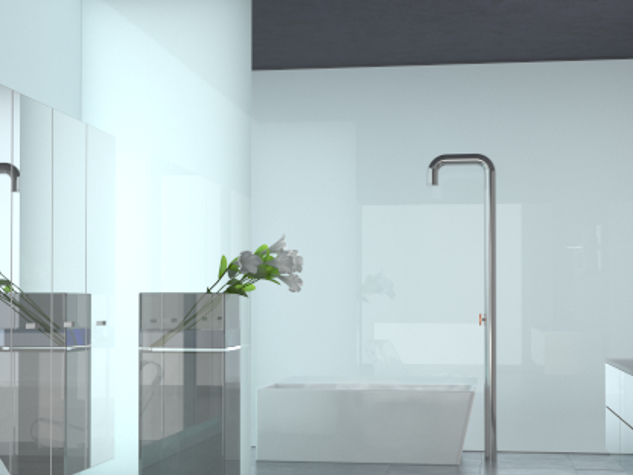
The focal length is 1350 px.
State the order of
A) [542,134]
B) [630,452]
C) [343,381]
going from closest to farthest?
1. [630,452]
2. [343,381]
3. [542,134]

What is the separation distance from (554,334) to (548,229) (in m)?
1.01

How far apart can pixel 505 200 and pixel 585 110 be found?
114 centimetres

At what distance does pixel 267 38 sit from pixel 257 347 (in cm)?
318

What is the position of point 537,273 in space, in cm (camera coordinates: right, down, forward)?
(213, 35, 1314)

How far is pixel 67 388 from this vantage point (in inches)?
321

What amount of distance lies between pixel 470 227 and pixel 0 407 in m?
7.06

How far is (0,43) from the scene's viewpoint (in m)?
8.19

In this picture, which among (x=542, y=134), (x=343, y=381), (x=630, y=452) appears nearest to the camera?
(x=630, y=452)

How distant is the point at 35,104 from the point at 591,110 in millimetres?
6976

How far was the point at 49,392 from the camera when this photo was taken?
25.6 feet

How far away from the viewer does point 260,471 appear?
37.5ft

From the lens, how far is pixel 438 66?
13.4m

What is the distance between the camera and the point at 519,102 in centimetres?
1324

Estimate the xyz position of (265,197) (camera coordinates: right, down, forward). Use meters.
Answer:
(-0.51, -0.40, 13.51)

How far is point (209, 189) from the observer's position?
31.7 feet

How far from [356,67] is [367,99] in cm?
34

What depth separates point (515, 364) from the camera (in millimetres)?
13117

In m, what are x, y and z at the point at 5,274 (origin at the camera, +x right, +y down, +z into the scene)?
(-1.66, 0.20, 7.10)

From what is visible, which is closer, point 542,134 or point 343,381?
point 343,381

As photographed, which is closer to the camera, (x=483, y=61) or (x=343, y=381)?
(x=343, y=381)

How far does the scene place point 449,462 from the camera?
11974 mm
